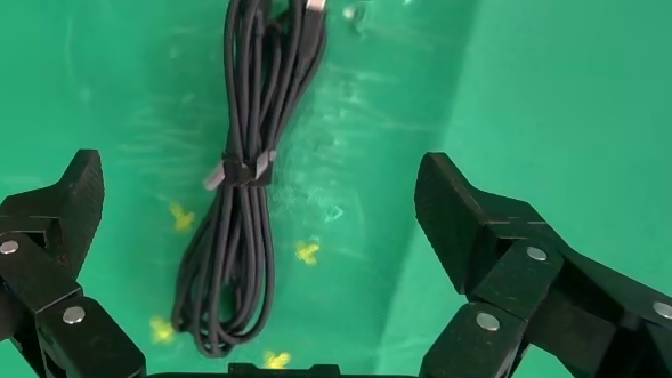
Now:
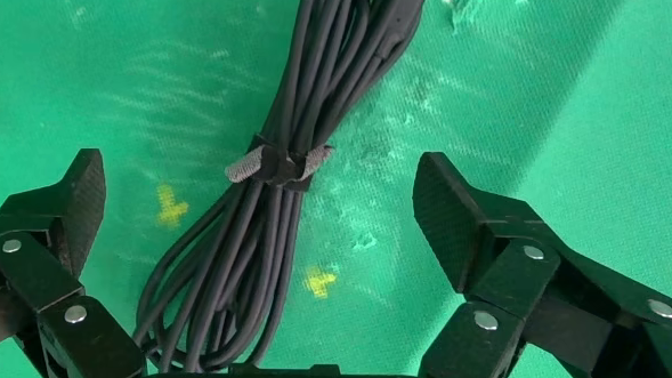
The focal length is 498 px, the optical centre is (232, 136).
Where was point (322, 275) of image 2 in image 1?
[308, 246]
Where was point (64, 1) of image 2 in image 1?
[73, 87]
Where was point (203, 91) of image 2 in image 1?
[185, 127]
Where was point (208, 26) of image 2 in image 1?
[177, 80]
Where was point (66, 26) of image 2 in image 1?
[79, 104]
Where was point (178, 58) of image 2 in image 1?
[161, 108]
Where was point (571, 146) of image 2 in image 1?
[480, 103]
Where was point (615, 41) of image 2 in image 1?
[492, 14]
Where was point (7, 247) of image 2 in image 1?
on the gripper
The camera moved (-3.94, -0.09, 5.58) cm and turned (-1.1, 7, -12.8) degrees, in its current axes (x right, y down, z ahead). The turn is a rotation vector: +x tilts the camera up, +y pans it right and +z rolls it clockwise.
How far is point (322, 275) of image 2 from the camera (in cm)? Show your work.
In image 1: (308, 246)
Lens distortion: small
Corrected for the turn = (308, 246) rotated by (1.1, -7, 12.8) degrees = (222, 242)
Shift in x = 222 - 322 = -100 px
Pixels from centre = 222 - 232 = -10 px
Depth = (focal length * move right - pixels from centre * move ahead) / shift = (498 * (-3.94) - (-10) * 5.58) / (-100) = (-1962.12 - (-55.8)) / (-100) = -1906.32 / (-100) = 19.1 cm
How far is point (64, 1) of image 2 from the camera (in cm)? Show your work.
In image 1: (73, 87)
Lens distortion: small
Corrected for the turn = (73, 87) rotated by (1.1, -7, 12.8) degrees = (20, 32)
Shift in x = 20 - 64 = -44 px
Pixels from centre = 20 - 232 = -212 px
Depth = (focal length * move right - pixels from centre * move ahead) / shift = (498 * (-3.94) - (-212) * 5.58) / (-44) = (-1962.12 - (-1182.96)) / (-44) = -779.16 / (-44) = 17.7 cm
